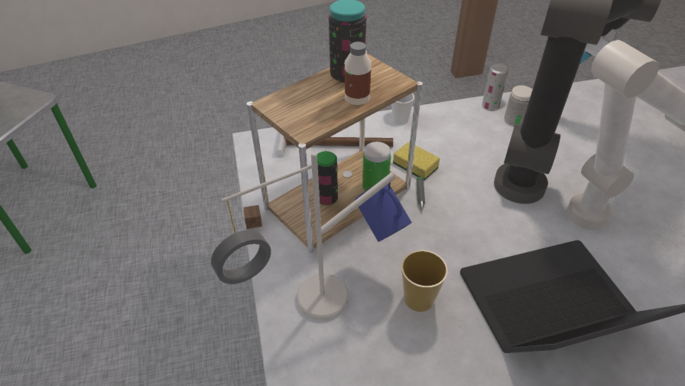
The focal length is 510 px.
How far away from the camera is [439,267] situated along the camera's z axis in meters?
1.020

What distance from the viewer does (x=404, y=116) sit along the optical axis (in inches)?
57.73

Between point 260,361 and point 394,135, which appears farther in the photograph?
point 260,361

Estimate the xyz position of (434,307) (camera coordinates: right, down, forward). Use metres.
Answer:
(0.191, 0.237, 1.053)

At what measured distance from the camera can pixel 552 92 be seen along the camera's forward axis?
3.490 ft

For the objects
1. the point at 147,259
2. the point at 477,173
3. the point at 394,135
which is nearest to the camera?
the point at 477,173

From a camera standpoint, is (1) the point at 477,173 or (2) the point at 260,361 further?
(2) the point at 260,361

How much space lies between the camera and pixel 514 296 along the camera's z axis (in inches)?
41.60

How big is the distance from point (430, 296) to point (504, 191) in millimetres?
408

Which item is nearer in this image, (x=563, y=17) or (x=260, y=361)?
(x=563, y=17)

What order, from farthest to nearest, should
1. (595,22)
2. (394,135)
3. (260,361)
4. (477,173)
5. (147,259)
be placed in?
(147,259), (260,361), (394,135), (477,173), (595,22)

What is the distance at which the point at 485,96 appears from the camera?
4.976 feet

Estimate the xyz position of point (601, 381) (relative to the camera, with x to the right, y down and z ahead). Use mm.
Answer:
(479, 347, 940)

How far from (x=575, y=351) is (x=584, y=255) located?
9.53 inches

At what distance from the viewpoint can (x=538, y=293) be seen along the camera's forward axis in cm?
106.1

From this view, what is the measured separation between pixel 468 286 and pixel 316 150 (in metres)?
0.571

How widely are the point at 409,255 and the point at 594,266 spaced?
0.428m

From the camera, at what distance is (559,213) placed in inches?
48.74

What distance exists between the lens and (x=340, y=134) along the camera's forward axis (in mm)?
1462

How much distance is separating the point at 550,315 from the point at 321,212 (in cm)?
54.8

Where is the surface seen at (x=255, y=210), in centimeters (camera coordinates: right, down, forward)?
(-20.5, 4.1, 120.2)

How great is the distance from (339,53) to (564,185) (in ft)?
2.266

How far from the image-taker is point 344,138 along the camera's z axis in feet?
4.623
